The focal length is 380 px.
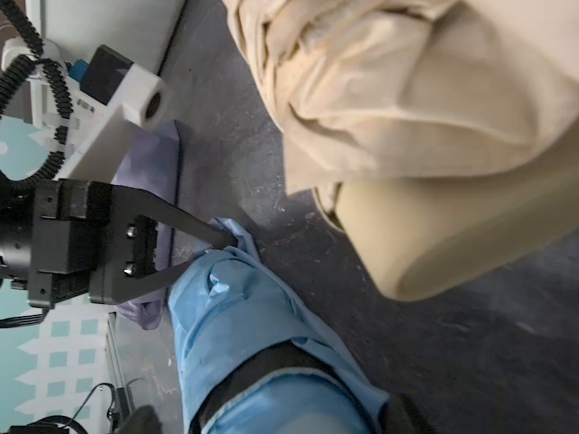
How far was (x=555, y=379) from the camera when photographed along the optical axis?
3.72 inches

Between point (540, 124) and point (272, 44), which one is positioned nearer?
point (540, 124)

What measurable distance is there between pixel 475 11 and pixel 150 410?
0.366 ft

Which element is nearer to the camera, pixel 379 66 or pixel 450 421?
pixel 379 66

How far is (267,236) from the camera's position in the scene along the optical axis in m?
0.218

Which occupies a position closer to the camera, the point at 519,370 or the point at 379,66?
the point at 379,66

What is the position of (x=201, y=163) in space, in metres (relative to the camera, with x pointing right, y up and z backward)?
(-0.077, 0.043, -0.323)

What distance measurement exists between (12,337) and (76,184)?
0.633 m

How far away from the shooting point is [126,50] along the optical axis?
407mm

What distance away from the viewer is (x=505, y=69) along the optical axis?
0.218 feet

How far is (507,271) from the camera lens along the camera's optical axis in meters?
0.106

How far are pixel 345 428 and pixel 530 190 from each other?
56 millimetres

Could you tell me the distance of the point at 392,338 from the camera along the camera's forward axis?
13.7 centimetres

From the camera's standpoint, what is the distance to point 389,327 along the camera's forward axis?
5.45 inches

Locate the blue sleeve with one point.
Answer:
(212, 301)

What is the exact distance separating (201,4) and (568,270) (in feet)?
1.148

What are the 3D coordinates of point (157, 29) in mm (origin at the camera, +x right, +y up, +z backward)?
(-141, 185, -392)

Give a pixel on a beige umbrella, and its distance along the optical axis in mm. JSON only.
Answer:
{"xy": [406, 69], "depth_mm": 71}

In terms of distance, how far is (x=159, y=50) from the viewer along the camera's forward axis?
418mm
